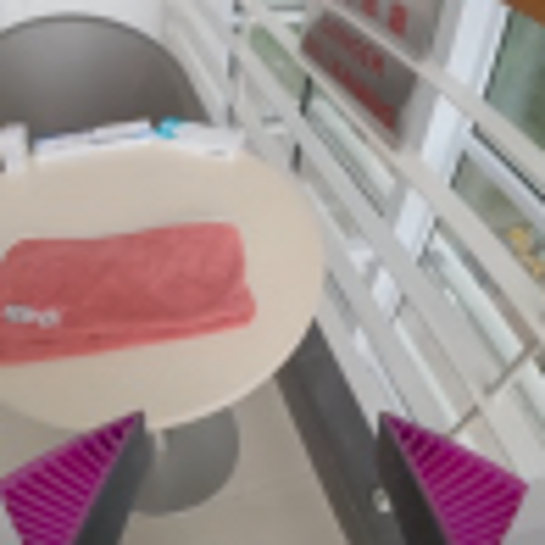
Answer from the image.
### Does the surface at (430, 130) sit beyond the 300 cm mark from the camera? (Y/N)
N

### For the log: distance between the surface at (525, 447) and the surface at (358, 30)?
72.5 cm

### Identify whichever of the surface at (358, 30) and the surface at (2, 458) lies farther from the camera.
the surface at (2, 458)

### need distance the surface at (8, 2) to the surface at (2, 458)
216.9 cm

